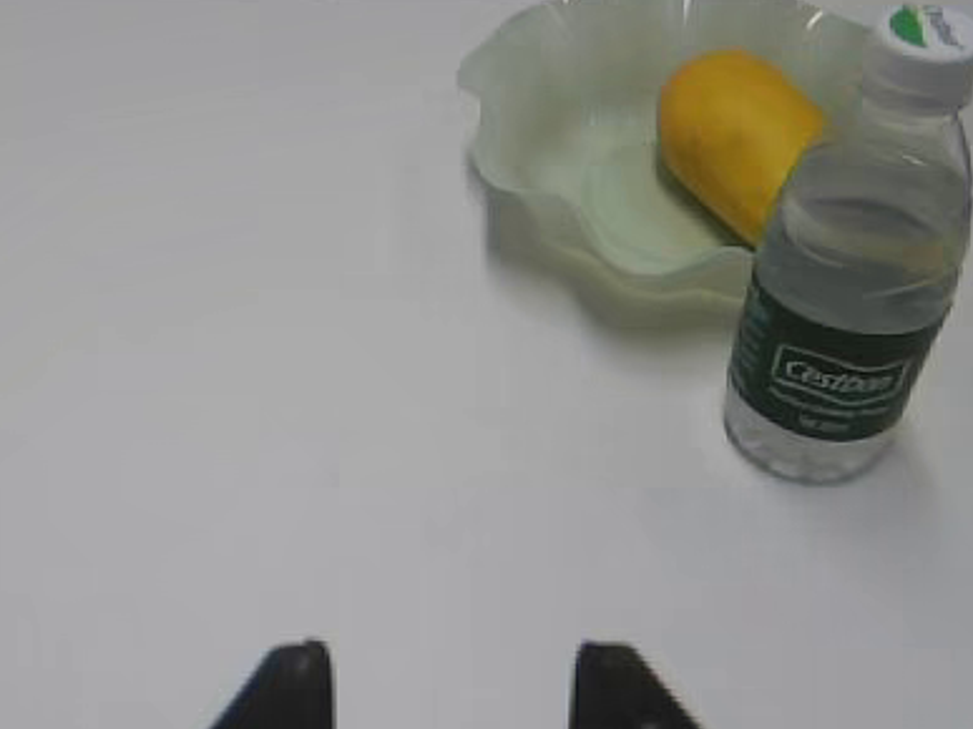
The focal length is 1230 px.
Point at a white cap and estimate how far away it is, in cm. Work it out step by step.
Position in the image: (926, 46)
Edges: (913, 104), (933, 5)
Size in pixels = sqrt((933 - 913)^2 + (104 - 5)^2) = 101 px
True size ≈ 2.9 cm
Distance = focal length * true size / size in pixels = 1230 * 2.9 / 101 = 35.3 cm
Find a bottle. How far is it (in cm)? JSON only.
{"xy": [863, 240], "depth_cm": 37.9}
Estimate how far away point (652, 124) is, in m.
0.597
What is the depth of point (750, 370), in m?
0.433
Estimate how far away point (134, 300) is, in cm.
51.6
